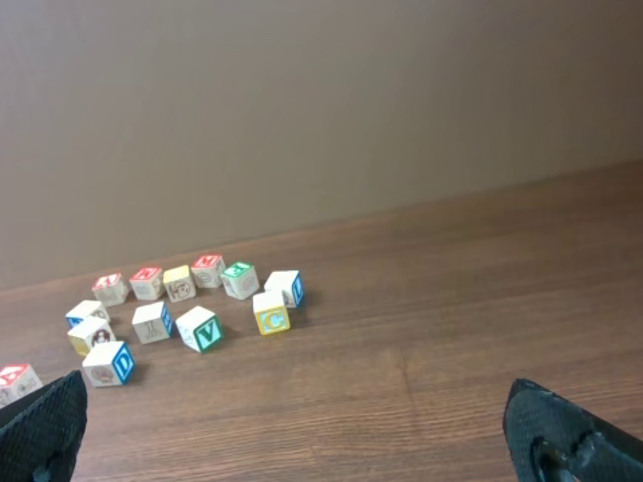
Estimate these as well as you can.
Locate a wall with one point. -> (273, 107)
Less than 10 centimetres between the lens and pixel (599, 438)? Return a boolean. -> True
